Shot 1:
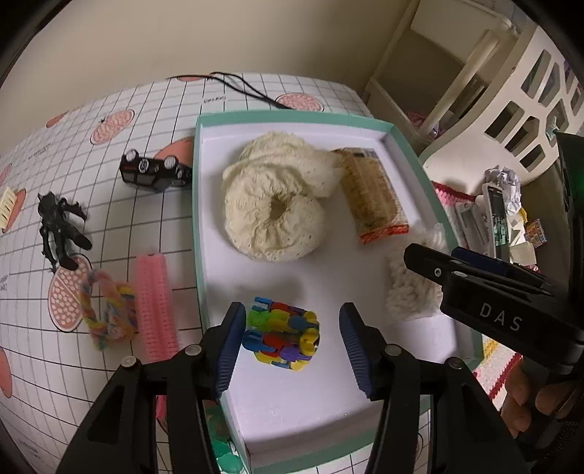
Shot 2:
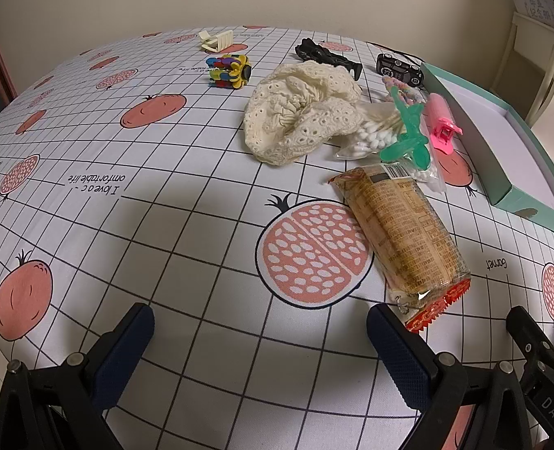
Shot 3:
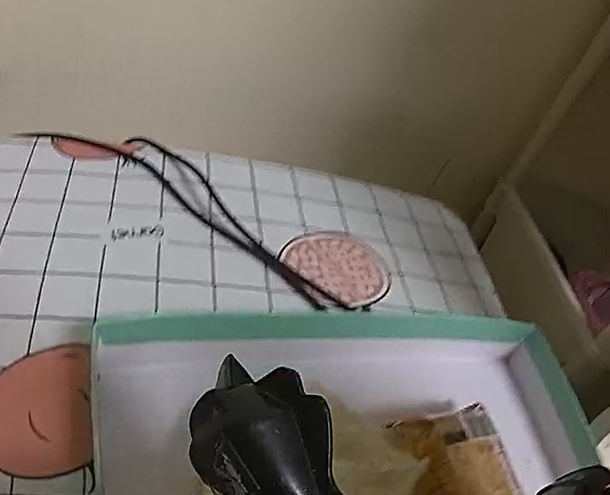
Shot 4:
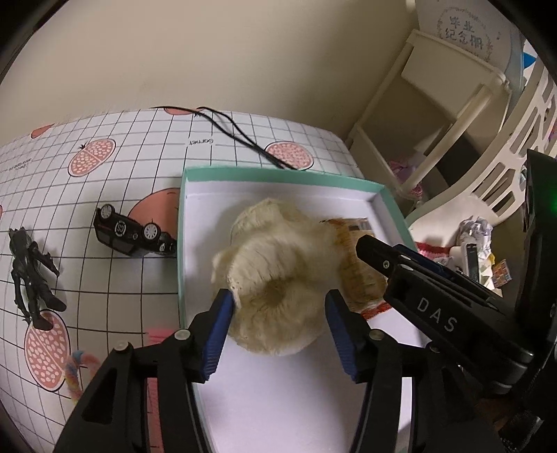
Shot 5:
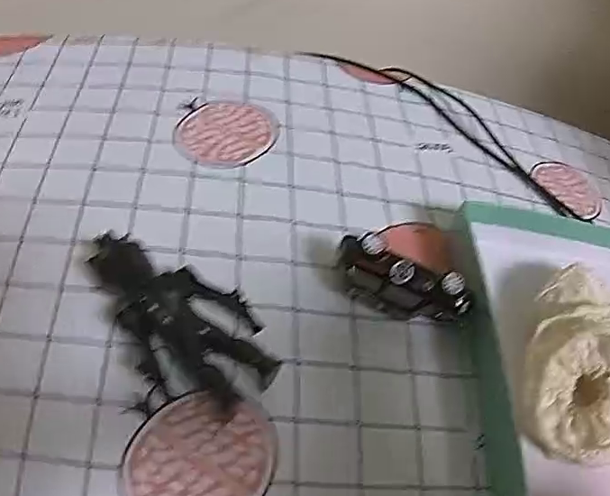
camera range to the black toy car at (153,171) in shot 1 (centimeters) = 14.6
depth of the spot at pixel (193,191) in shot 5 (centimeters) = 31.5
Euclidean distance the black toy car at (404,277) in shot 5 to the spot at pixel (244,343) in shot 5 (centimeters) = 8.5
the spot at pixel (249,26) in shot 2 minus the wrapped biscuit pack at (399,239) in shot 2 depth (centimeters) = 33.5
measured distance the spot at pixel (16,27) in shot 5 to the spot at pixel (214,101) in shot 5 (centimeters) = 24.9
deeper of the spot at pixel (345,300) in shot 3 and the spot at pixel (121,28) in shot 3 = spot at pixel (121,28) in shot 3
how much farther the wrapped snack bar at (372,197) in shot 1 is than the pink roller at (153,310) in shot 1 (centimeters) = 6.6
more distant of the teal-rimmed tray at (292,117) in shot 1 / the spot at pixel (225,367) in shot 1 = teal-rimmed tray at (292,117) in shot 1
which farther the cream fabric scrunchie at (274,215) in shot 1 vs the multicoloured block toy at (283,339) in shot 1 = cream fabric scrunchie
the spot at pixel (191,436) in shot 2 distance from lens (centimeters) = 7.6
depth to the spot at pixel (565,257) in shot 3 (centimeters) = 51.6
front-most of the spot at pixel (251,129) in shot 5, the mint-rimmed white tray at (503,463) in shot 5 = mint-rimmed white tray at (503,463) in shot 5
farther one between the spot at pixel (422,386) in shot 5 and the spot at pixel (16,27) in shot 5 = spot at pixel (16,27) in shot 5
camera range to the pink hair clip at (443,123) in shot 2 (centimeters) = 18.9
